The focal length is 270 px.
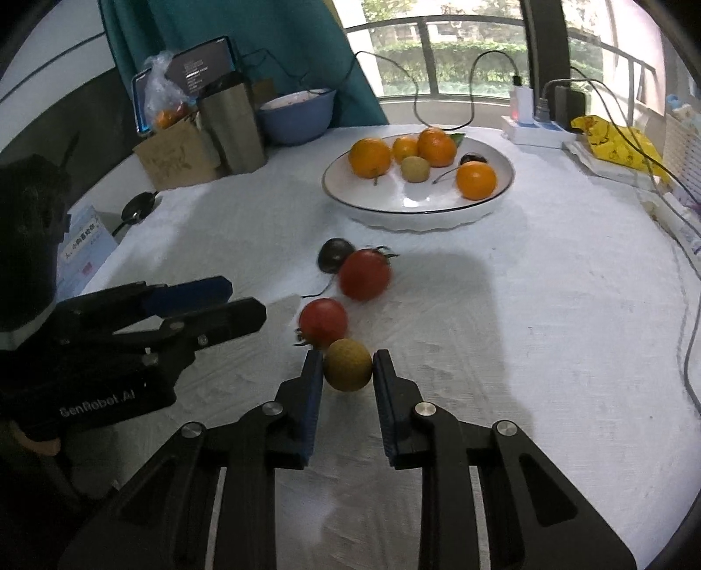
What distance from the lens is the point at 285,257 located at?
0.218 meters

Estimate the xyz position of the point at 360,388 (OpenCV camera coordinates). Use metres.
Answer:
(0.006, 0.047, 0.119)

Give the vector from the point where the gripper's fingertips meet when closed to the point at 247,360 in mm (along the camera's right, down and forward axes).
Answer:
(-65, 11, 30)

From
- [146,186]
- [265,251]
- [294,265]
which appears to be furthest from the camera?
[146,186]

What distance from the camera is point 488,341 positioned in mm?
130

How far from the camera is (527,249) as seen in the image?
0.162m

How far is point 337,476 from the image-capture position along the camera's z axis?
0.338ft

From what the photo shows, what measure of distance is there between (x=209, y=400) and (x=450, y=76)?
206.8cm

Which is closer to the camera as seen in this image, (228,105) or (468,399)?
(468,399)

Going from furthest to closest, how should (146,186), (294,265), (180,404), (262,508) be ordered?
(146,186)
(294,265)
(180,404)
(262,508)

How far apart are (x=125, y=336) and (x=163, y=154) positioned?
49.4cm

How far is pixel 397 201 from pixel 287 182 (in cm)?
16.3

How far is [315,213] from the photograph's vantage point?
253 millimetres

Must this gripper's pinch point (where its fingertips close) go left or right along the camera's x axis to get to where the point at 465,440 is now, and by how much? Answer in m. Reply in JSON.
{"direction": "right", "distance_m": 0.034}

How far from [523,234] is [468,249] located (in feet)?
0.168

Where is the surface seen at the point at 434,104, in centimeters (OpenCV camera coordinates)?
(58.3, -121.3, 142.8)

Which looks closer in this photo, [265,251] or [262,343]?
[262,343]

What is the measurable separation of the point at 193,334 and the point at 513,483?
0.125 metres

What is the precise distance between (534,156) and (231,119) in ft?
1.372

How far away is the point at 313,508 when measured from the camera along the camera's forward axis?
0.307ft

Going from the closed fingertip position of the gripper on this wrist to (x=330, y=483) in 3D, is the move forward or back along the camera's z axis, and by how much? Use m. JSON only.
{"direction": "back", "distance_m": 0.028}

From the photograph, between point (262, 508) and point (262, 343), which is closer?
point (262, 508)

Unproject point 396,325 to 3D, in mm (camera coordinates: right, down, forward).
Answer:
(29, 23, 152)

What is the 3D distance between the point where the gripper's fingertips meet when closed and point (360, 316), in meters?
0.039

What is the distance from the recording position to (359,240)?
0.211 metres

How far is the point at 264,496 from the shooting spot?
0.045 meters

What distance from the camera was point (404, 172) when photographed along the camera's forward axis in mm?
235
